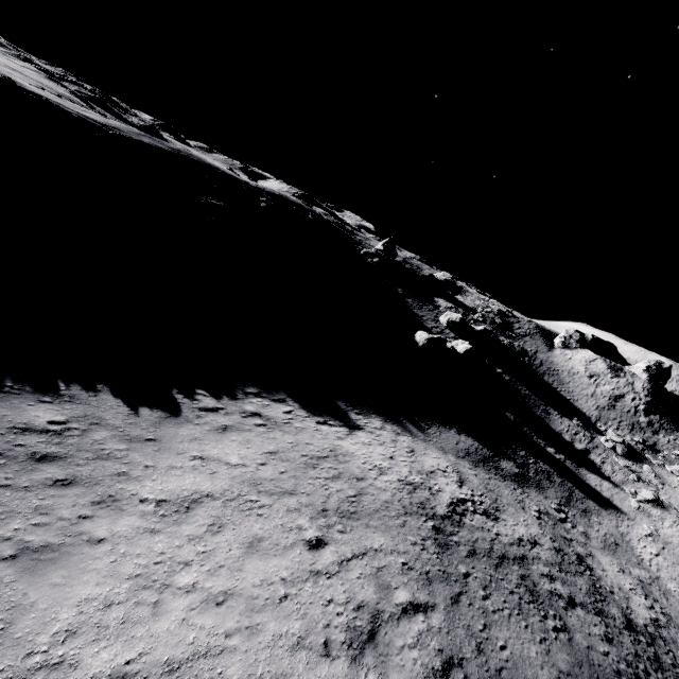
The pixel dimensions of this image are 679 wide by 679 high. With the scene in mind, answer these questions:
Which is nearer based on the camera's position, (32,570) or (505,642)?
(32,570)

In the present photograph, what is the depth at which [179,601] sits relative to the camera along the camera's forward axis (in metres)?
7.79

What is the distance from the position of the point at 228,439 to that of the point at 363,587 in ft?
22.8

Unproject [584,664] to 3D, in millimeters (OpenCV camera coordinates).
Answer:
(8430, 11209, 11703)

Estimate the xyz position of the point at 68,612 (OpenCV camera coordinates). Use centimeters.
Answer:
(-546, 550, 684)

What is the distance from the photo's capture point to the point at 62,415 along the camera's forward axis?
10.7m

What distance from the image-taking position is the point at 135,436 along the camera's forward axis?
11383 mm

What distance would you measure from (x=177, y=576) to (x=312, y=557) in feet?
12.5

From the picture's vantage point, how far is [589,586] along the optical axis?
16.6 meters

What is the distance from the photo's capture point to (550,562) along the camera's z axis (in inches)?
652

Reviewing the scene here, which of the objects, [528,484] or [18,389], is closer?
[18,389]

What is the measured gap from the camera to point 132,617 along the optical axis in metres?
7.17

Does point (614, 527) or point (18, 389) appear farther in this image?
point (614, 527)

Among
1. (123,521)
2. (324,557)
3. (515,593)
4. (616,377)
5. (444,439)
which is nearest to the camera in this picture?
(123,521)

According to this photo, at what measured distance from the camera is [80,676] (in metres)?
6.13

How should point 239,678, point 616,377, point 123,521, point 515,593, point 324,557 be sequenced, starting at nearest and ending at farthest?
point 239,678 < point 123,521 < point 324,557 < point 515,593 < point 616,377

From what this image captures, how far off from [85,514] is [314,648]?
6562 millimetres

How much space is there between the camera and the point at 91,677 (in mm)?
6180

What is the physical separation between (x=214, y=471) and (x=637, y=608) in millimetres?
22098

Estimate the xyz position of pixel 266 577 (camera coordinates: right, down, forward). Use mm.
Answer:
(-1948, 6385, 9102)

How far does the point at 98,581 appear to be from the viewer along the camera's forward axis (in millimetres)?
7496

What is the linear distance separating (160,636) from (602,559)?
24.3m

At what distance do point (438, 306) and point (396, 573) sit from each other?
125 feet
